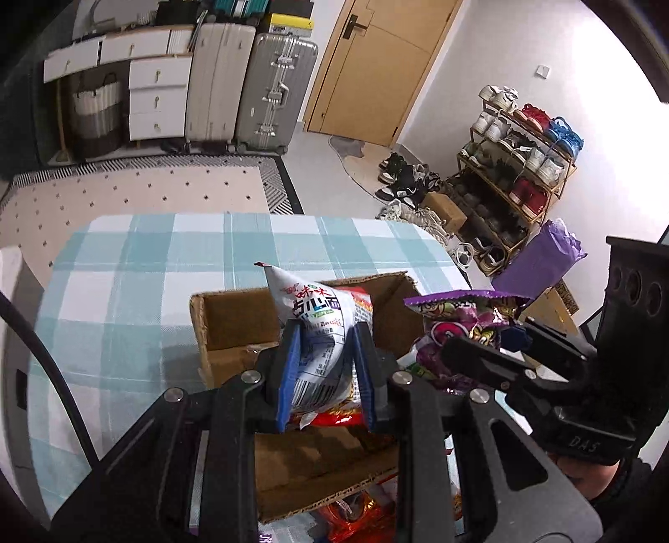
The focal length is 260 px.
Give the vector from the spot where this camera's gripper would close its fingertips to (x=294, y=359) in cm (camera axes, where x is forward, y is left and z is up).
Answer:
(-3.2, 1.3, -0.5)

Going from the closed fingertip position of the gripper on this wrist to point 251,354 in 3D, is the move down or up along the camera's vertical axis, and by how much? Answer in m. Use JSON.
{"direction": "down", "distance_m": 0.056}

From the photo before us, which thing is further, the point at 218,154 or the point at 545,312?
the point at 218,154

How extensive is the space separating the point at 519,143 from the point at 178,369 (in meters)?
1.685

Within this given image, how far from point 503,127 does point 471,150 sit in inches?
11.24

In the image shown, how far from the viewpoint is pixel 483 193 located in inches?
55.52

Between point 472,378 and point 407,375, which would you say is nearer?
point 407,375

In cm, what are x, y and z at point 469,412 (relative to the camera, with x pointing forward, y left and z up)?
(5.9, -4.3, -4.5)

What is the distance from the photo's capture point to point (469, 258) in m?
1.153

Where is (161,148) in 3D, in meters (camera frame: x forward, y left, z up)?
(1.190, 0.996, 0.678)

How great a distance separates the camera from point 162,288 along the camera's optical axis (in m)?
0.260

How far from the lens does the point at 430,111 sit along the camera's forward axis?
6.300 ft

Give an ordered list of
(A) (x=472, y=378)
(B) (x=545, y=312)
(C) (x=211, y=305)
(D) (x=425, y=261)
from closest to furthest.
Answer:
1. (A) (x=472, y=378)
2. (C) (x=211, y=305)
3. (D) (x=425, y=261)
4. (B) (x=545, y=312)

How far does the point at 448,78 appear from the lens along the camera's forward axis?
1.651 metres

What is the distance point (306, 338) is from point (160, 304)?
22.5 centimetres

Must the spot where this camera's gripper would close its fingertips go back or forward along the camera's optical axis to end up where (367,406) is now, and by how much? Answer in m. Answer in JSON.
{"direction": "back", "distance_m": 0.054}

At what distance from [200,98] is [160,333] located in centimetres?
136.1

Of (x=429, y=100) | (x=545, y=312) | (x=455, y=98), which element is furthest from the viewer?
(x=429, y=100)

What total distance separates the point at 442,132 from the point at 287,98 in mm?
1378

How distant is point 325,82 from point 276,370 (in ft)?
6.969

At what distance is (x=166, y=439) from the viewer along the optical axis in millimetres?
48

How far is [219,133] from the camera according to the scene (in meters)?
1.261

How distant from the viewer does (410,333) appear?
9.51 inches

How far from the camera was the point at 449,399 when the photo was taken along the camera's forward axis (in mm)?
70

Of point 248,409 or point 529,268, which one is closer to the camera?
point 248,409

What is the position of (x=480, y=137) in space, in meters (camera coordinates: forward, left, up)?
(1.363, -1.030, 0.845)

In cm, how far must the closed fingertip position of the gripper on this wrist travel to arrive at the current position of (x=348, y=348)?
2.1
